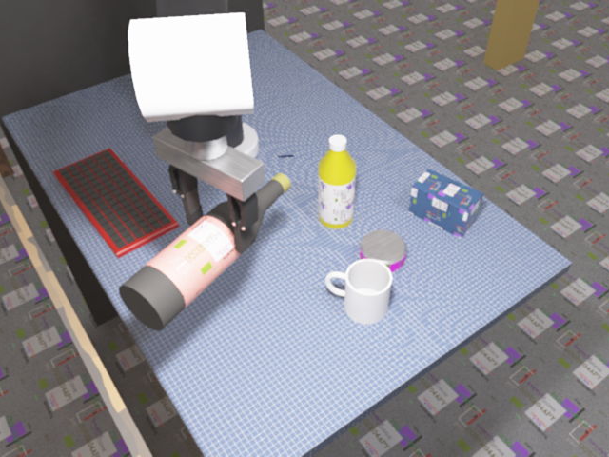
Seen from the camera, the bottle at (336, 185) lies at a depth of 42.1 in.
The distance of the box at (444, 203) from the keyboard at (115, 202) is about 25.6 in.
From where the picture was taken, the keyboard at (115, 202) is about 47.0 in away.
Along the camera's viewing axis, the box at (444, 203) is 43.3 in out.
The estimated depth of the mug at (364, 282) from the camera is 40.7 in.
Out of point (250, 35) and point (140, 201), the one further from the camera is point (250, 35).
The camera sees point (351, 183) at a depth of 42.6 in.
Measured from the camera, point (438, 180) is 44.7 in away.
